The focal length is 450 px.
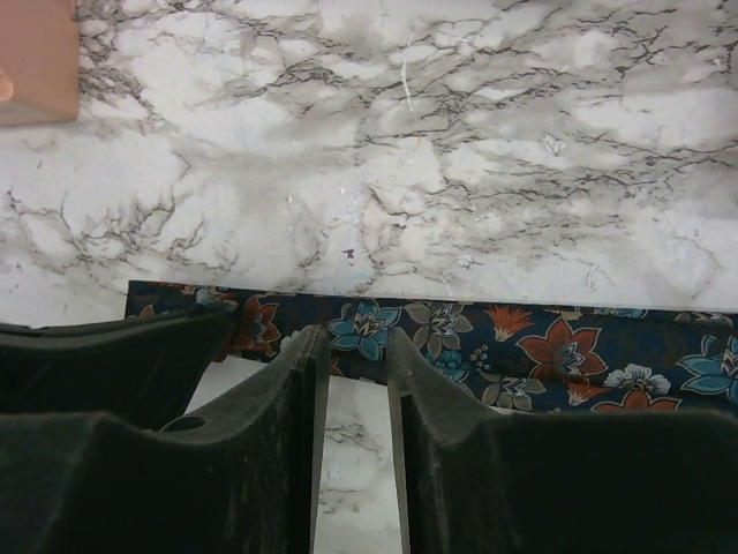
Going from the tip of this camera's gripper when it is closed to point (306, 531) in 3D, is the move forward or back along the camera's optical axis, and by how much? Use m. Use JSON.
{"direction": "back", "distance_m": 0.042}

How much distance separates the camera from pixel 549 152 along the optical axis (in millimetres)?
214

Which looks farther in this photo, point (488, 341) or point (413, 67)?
point (413, 67)

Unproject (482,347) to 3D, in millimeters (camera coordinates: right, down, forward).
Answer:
(52, 32, 213)

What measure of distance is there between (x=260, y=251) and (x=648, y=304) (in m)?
0.20

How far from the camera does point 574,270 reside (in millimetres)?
213

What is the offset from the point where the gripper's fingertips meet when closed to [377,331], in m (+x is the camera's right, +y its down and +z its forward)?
(0.008, 0.006, 0.078)

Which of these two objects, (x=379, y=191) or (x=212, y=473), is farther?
(x=379, y=191)

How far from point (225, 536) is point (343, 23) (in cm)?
25.2

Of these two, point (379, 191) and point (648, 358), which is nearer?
point (648, 358)

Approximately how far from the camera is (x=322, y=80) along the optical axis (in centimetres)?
24.8

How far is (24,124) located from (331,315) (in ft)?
0.88

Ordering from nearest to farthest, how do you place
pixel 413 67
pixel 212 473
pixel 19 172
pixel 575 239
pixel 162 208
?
pixel 212 473 < pixel 575 239 < pixel 413 67 < pixel 162 208 < pixel 19 172

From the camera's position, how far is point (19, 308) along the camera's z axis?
325 mm

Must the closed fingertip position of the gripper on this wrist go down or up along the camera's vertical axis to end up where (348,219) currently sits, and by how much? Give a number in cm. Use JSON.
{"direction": "up", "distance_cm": 5.2}

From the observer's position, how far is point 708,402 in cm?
18.6

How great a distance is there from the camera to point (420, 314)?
0.22 meters

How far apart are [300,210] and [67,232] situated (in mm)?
178

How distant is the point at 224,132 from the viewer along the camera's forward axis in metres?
0.27

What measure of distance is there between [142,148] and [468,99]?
0.20 metres

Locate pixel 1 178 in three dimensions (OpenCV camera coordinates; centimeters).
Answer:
(-27.0, -7.4, 32.5)

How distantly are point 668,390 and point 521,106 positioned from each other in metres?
0.14

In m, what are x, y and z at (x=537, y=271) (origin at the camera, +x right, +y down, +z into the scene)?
(0.080, -0.004, 0.218)

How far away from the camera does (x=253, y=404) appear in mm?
84

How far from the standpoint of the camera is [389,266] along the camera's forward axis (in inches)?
9.44

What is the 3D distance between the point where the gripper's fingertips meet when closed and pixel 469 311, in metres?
0.09

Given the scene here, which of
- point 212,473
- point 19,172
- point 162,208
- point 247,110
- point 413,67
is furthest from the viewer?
point 19,172
